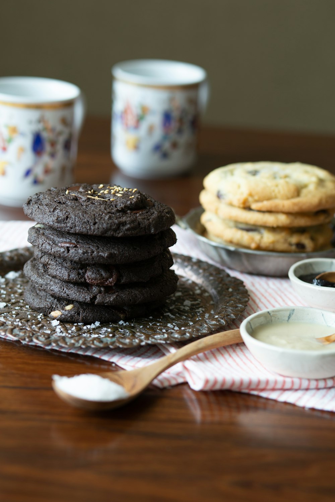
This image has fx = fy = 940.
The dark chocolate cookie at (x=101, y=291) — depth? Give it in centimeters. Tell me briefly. The camera is separated from the dark chocolate cookie at (x=101, y=291) by 54.9 centimeters.
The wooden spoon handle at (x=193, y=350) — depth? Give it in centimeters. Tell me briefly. The camera is separated from the wooden spoon handle at (x=193, y=350) by 52.0 centimeters.
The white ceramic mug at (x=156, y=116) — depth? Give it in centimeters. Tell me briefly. The camera is separated from the white ceramic mug at (x=156, y=116) by 86.8 centimeters.
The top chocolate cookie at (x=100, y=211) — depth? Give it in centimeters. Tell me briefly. The camera is separated from the top chocolate cookie at (x=100, y=211) by 54.6 centimeters.
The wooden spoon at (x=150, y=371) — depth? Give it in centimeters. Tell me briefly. The camera is separated from the wooden spoon at (x=150, y=371) by 49.9 centimeters.
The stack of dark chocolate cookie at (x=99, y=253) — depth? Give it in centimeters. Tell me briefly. The camera is separated from the stack of dark chocolate cookie at (x=99, y=253) by 53.9 centimeters.
